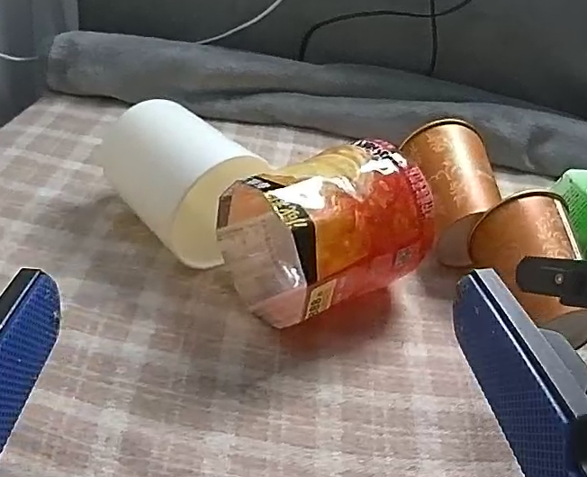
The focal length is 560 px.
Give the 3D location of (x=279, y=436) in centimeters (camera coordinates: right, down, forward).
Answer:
(-0.5, 9.2, 24.5)

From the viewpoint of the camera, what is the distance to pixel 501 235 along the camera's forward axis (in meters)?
0.32

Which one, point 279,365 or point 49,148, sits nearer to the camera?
point 279,365

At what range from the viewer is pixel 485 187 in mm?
343

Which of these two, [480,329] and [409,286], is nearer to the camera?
[480,329]

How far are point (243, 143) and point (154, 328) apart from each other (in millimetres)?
206

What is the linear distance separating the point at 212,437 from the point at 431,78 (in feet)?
1.23

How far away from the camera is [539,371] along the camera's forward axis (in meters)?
0.09

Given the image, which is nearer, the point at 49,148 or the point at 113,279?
the point at 113,279

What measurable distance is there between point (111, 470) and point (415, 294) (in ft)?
0.67

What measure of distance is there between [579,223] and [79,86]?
419 millimetres

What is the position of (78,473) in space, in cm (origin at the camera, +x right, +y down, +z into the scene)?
(-8.7, 10.4, 20.9)

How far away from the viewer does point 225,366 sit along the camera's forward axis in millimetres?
272

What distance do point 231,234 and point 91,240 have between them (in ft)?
0.31

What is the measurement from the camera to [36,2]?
479 mm

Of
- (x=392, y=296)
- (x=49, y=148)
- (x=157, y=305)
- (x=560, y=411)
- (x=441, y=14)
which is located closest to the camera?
(x=560, y=411)

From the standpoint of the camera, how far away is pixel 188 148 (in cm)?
29.7

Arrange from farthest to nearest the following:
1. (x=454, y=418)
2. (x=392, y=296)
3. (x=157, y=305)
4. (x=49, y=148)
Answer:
(x=49, y=148)
(x=392, y=296)
(x=157, y=305)
(x=454, y=418)

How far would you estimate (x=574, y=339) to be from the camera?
286mm

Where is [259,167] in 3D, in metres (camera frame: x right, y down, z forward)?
(-0.018, -0.039, 0.301)

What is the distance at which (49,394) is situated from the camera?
23.6 cm

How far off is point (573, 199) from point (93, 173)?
34.8 cm

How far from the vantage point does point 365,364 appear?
11.32 inches
